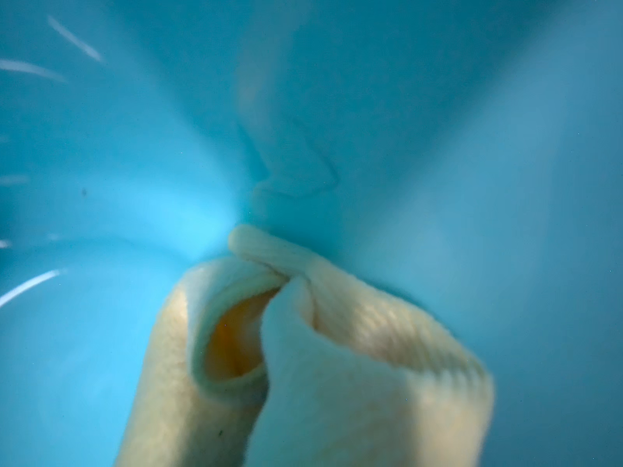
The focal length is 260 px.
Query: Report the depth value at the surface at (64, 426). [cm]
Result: Depth: 10.2 centimeters.
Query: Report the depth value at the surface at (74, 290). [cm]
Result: Depth: 10.0 centimeters.
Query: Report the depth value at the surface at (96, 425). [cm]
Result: Depth: 10.5 centimeters.
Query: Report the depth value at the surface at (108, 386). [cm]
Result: Depth: 10.6 centimeters.
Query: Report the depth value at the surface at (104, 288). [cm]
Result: Depth: 10.2 centimeters.
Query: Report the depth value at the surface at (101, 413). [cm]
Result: Depth: 10.5 centimeters.
